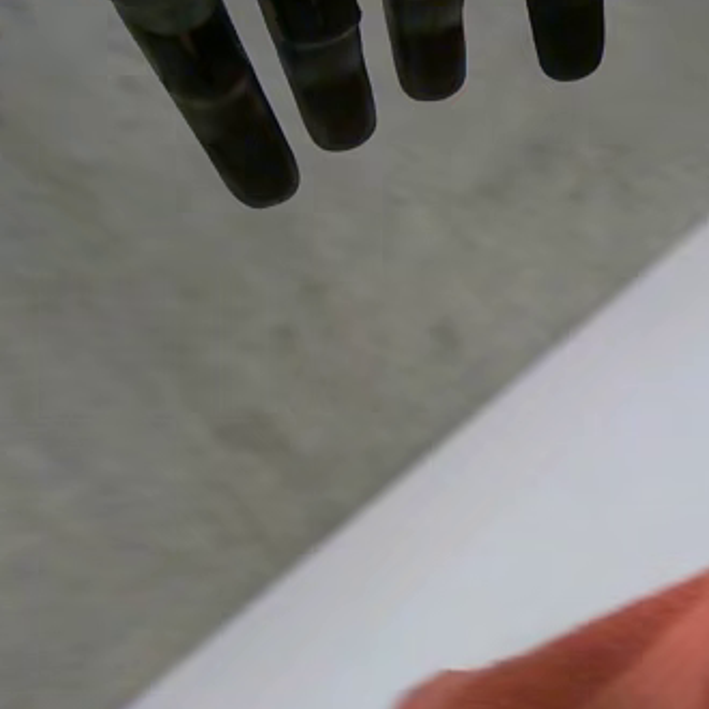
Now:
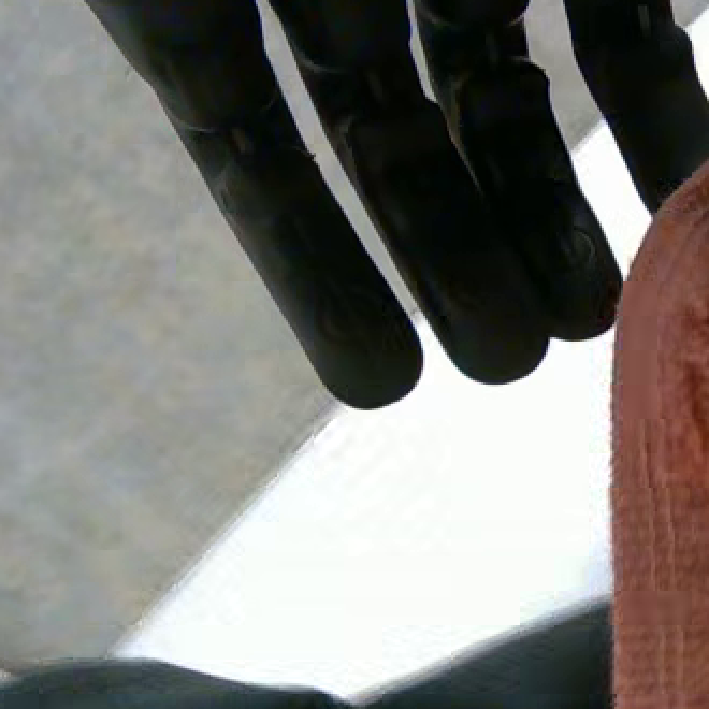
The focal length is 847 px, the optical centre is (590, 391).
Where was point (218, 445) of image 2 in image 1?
out of view
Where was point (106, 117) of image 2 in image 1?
out of view
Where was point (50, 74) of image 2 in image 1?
out of view
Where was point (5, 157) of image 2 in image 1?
out of view
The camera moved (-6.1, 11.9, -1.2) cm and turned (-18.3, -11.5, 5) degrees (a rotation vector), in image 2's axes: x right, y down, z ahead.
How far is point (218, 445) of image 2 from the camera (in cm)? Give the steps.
Same point in image 1: out of view, so can't triangulate
Estimated depth ≈ 64.2 cm
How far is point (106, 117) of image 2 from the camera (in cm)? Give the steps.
Same point in image 1: out of view, so can't triangulate
Estimated depth ≈ 55.9 cm
